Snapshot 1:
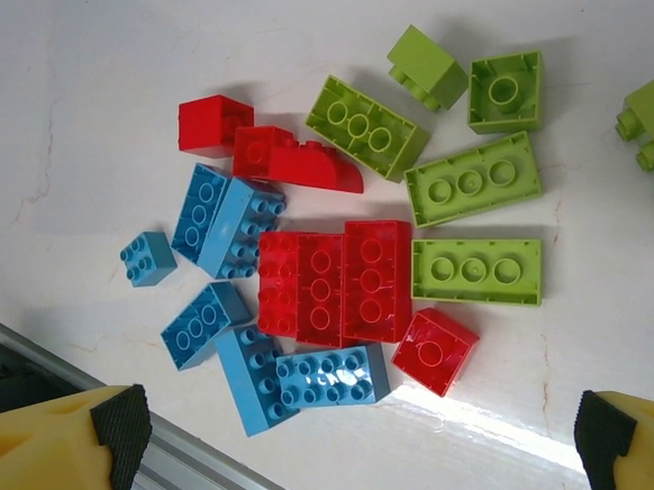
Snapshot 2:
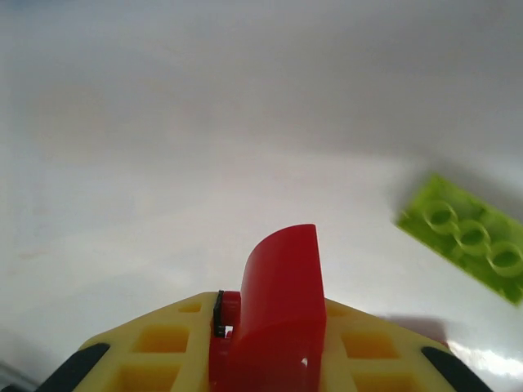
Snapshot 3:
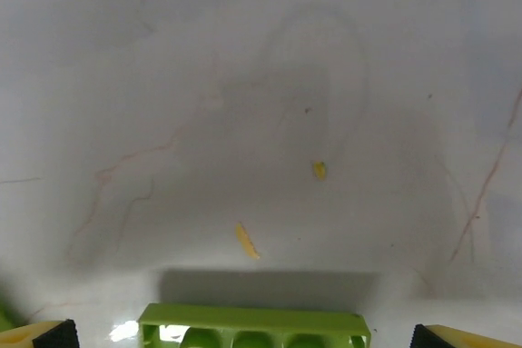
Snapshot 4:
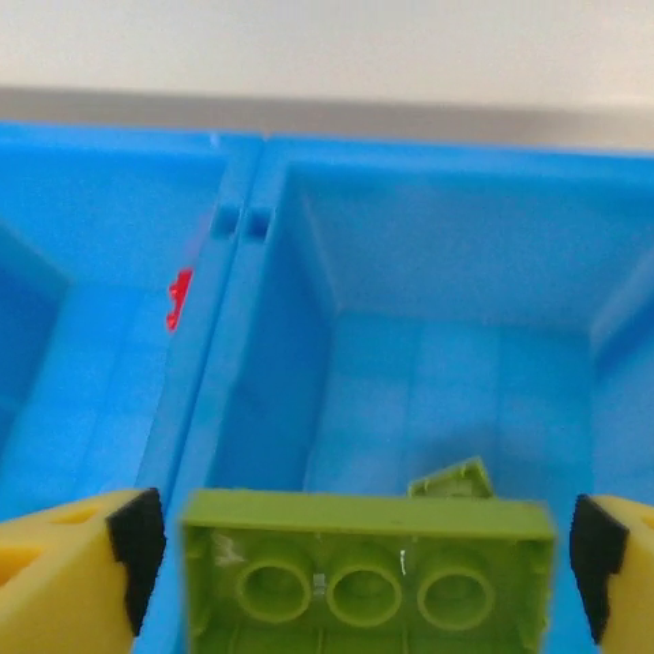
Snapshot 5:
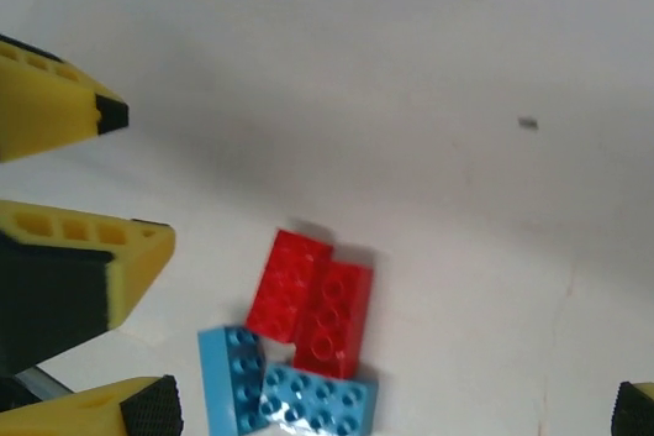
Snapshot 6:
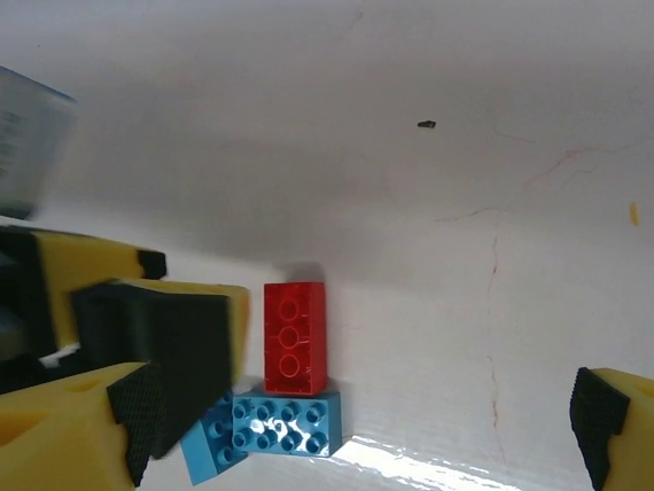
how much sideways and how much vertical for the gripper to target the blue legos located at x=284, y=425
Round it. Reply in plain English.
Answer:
5 cm left and 15 cm down in the end effector's frame.
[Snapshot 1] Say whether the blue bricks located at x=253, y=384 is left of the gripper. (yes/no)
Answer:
Yes.
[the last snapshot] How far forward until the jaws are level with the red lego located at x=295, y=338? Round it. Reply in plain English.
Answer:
Roughly 14 cm ahead of the tips.
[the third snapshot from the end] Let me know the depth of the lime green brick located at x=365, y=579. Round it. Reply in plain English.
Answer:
That's 10 cm.
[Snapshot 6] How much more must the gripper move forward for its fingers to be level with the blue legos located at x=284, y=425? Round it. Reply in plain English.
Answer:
About 11 cm.
